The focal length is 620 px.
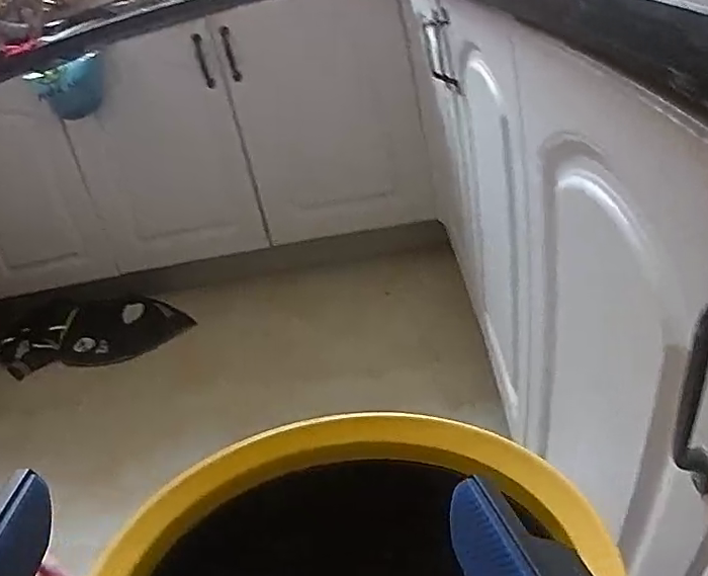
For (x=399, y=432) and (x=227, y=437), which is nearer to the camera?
(x=399, y=432)

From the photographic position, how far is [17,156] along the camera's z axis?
1343mm

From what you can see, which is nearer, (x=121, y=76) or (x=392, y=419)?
(x=392, y=419)

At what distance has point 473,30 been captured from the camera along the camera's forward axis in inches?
25.68

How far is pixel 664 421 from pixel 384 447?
6.46 inches

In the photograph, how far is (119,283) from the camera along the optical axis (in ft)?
5.125

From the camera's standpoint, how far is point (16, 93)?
1260 millimetres

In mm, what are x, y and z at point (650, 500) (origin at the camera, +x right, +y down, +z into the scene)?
(187, 125, 335)

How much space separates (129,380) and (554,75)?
115.5cm

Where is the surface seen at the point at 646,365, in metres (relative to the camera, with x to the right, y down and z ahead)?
(0.173, 0.042, 0.333)

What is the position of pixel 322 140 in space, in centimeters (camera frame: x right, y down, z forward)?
(-6.6, -33.4, 138.0)

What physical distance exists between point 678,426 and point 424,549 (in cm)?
19.2

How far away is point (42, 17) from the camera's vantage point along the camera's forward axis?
1567 mm

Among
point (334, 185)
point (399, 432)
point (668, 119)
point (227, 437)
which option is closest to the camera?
point (668, 119)

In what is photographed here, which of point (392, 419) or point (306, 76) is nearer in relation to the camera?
point (392, 419)

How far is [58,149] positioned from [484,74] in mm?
1089

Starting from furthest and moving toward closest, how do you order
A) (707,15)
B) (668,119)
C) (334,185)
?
(334,185) → (668,119) → (707,15)

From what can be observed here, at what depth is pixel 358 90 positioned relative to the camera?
131.8cm

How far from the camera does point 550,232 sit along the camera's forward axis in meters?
0.518

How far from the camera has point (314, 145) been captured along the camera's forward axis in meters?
1.386

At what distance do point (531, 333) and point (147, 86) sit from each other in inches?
40.64

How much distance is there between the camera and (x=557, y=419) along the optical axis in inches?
23.03

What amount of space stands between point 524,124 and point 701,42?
37.9cm
